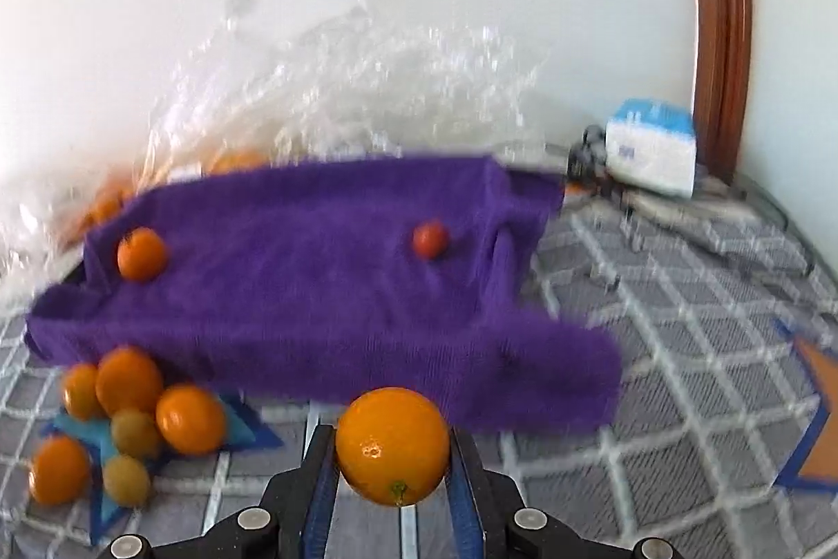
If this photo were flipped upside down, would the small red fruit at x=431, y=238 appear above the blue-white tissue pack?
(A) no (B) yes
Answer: B
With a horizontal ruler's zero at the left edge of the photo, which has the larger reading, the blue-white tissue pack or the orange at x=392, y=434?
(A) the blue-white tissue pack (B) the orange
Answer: A
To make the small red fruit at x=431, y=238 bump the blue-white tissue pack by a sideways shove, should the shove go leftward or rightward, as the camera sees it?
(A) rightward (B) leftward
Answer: A
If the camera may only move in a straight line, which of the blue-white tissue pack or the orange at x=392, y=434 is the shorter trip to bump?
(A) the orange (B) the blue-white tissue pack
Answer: A
